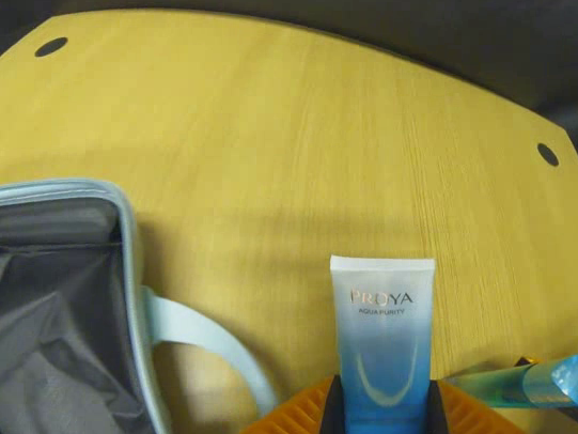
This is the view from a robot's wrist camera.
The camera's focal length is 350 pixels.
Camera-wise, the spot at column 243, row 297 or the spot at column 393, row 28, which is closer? I'd say the spot at column 243, row 297.
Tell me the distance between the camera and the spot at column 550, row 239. 35.8 cm from the camera.
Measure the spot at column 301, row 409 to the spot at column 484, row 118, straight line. Around 53.0 cm, point to point.
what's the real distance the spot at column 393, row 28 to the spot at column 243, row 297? 46.6 cm
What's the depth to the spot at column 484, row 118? 45.7 cm from the camera.
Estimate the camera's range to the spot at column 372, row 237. That's 29.9 cm.
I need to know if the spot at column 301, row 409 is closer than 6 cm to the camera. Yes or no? no
